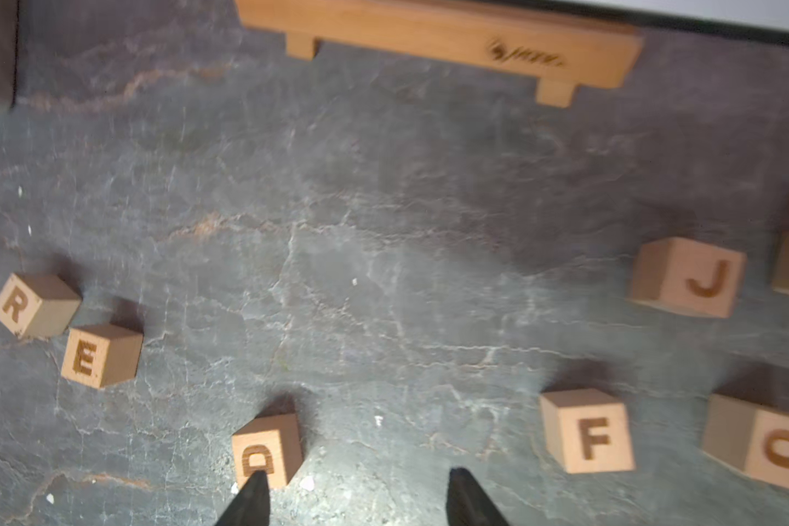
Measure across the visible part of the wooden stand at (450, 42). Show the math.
Physical size ≈ 18.9 cm
Opposite edges: (237, 9), (628, 71)
Apparent size = √((628 − 237)² + (71 − 9)²) = 396 px
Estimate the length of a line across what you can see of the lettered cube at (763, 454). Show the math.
Physical size ≈ 3.0 cm
Opposite edges: (756, 479), (776, 410)
Apparent size = √((776 − 756)² + (479 − 410)²) = 72 px
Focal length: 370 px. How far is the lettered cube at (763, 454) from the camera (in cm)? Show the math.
Distance from the camera = focal length × physical size ÷ apparent size = 370 × 3.0 ÷ 72 = 15.4 cm
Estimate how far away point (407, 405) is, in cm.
22.2
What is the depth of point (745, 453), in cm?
16.7
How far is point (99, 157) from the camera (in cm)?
26.5
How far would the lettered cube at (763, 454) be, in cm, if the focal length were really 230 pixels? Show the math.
Distance from the camera = focal length × physical size ÷ apparent size = 230 × 3.0 ÷ 72 = 9.6 cm
